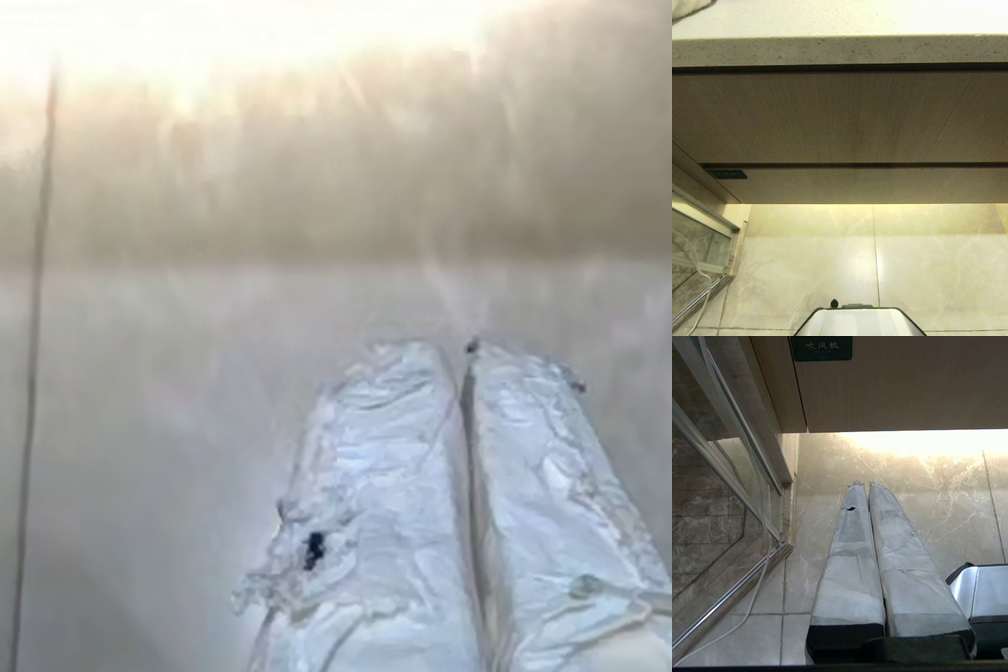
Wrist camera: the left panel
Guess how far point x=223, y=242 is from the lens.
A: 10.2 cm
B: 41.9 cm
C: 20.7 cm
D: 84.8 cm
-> D
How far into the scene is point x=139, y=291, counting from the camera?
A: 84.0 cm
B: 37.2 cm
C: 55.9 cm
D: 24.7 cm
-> A
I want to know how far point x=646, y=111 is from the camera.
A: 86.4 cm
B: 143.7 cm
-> A
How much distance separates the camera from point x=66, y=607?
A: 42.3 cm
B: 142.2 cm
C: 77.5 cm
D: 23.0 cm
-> C
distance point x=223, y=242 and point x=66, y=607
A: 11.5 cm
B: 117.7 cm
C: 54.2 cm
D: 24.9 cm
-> D
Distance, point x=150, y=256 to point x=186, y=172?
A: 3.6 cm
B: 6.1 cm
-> B
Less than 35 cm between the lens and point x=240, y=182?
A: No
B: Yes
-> A
